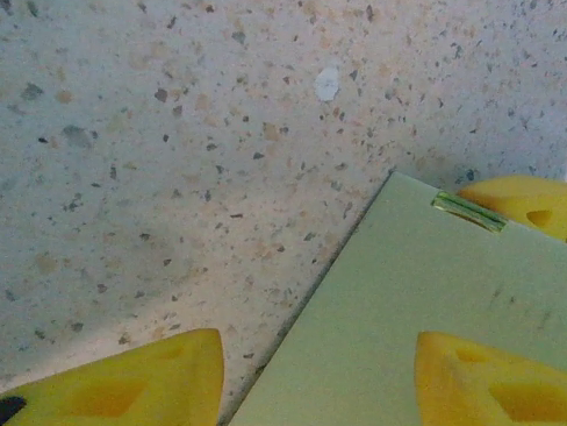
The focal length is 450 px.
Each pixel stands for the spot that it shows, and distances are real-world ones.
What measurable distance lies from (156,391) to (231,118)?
0.056 meters

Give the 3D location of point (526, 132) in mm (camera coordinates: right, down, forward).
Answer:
(91, -30, 161)

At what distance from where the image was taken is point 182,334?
0.089 metres

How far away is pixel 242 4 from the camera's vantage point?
3.51 inches

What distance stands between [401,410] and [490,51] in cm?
10.6

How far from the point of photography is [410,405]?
101 mm

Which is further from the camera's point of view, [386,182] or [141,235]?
[386,182]

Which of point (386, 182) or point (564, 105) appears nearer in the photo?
point (386, 182)

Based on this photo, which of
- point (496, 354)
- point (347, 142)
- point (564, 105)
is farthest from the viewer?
point (564, 105)

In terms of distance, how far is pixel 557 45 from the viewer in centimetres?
15.1

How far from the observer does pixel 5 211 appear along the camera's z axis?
0.271 ft

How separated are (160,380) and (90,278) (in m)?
0.034

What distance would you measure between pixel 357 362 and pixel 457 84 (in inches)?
3.34

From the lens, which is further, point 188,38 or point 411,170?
point 411,170

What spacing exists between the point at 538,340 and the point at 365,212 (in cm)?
5.6

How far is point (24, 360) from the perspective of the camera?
9.6 centimetres

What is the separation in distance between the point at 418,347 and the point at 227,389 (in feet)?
0.207

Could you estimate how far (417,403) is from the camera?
0.330 feet

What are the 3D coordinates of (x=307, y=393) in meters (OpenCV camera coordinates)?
(0.006, 0.046, 0.118)

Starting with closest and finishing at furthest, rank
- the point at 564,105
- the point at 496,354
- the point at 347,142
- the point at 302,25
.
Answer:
the point at 496,354, the point at 302,25, the point at 347,142, the point at 564,105

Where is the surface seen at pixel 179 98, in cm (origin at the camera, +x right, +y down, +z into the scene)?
(-2.1, -2.3, 9.0)

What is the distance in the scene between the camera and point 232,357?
0.414 ft

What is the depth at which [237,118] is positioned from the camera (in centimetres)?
9.9
